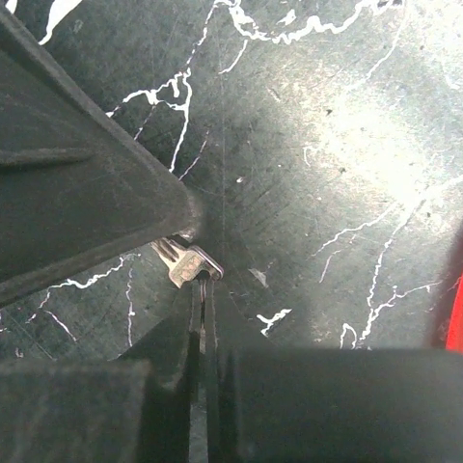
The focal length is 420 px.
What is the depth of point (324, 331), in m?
0.156
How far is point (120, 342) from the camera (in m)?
0.166
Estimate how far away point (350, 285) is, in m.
0.151
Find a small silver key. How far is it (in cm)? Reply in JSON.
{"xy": [188, 260], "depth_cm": 15.0}
